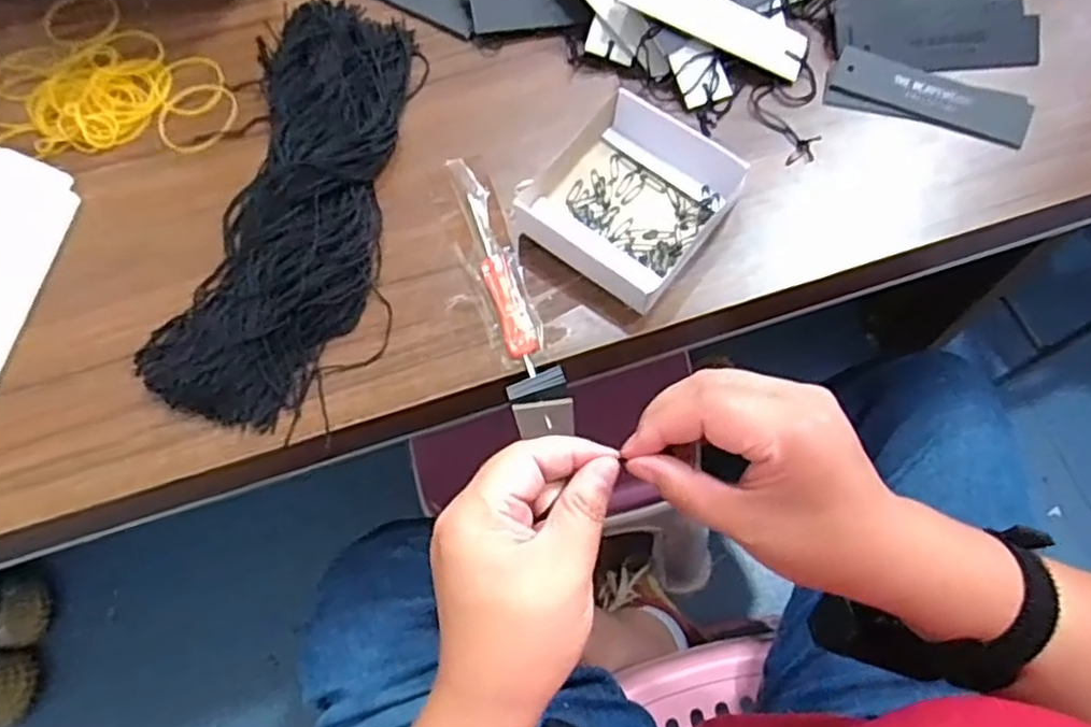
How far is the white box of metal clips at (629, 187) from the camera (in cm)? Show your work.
Edge pixels: (562, 150), (703, 245)
Physical span ≈ 10.1 cm
Apparent span = sqrt((703 - 562)^2 + (245 - 150)^2) = 170 px
Focal length ≈ 720 px
Depth = focal length * physical span / apparent span = 720 * 10.1 / 170 = 42.8 cm
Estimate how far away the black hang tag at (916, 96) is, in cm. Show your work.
Edge pixels: (830, 72), (1030, 122)
Physical span ≈ 13.4 cm
Apparent span = sqrt((1030 - 830)^2 + (122 - 72)^2) = 206 px
Depth = focal length * physical span / apparent span = 720 * 13.4 / 206 = 46.8 cm
